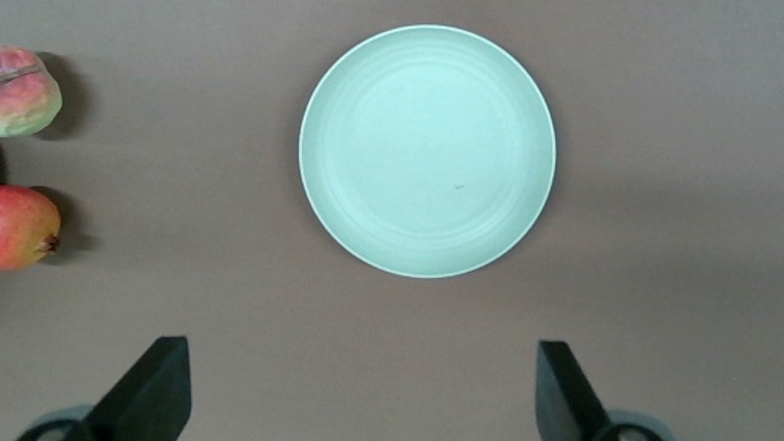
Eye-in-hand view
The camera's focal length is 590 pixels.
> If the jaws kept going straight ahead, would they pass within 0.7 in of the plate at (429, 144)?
No.
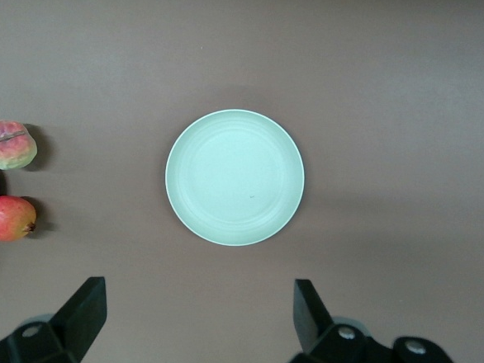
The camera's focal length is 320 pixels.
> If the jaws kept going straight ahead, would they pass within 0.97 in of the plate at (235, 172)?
No.
